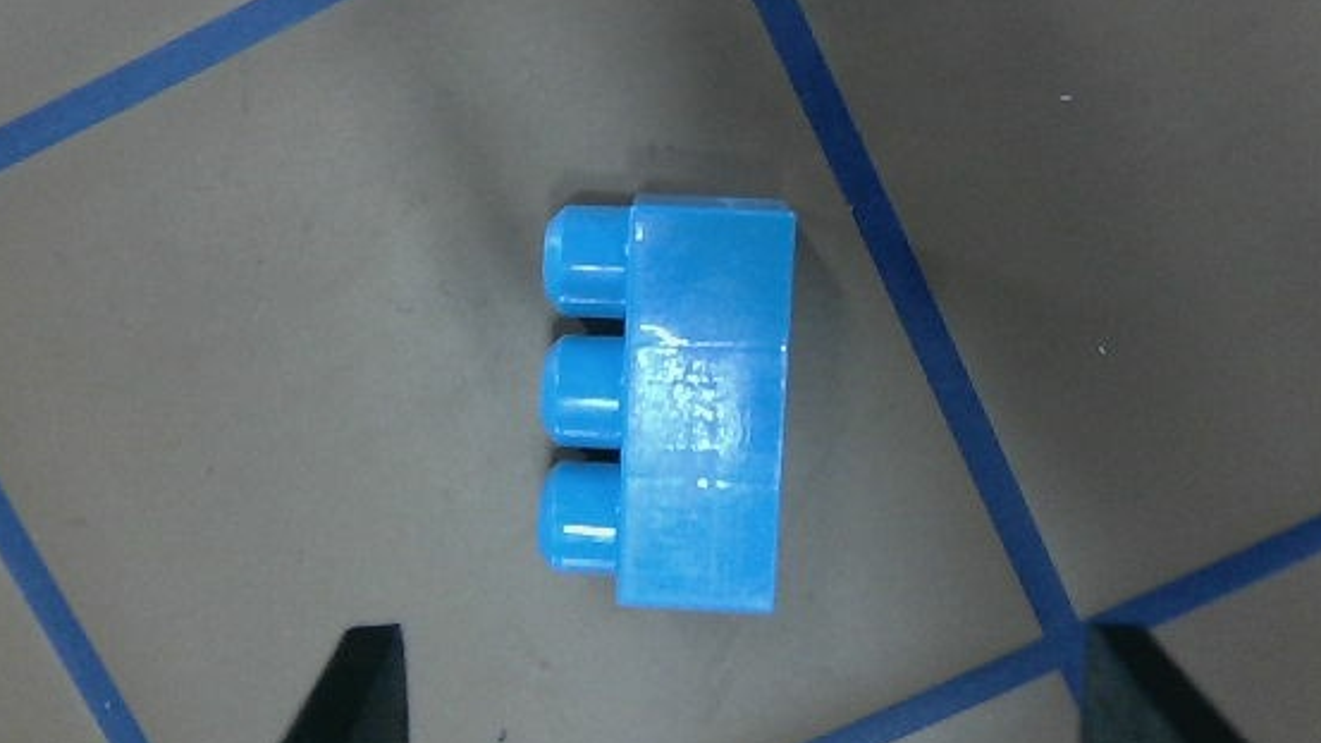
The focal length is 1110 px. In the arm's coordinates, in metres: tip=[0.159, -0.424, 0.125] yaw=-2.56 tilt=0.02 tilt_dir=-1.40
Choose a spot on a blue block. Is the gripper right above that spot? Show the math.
Blue block: at (684, 395)
Spot straight below the gripper: (720, 456)
Offset right in the image ≈ -0.008 m
Offset up in the image ≈ 0.015 m
Image right, in the arm's axes = (cos(yaw), sin(yaw)) = (cos(-2.56), sin(-2.56)) = (-0.836, -0.549)
Image up, in the arm's axes = (-sin(yaw), cos(yaw)) = (0.549, -0.836)
Move = offset right × image right + offset up × image up = -0.008 × (-0.836, -0.549) + 0.015 × (0.549, -0.836) = (0.015, -0.008) m
Goal = tip + move = (0.159, -0.424) + (0.015, -0.008) = (0.174, -0.432) m
Length of the move = √(0.015² + (-0.008)²) = 0.017 m
Lined up (within 0.02 m)? 0.017 < 0.02, so yes
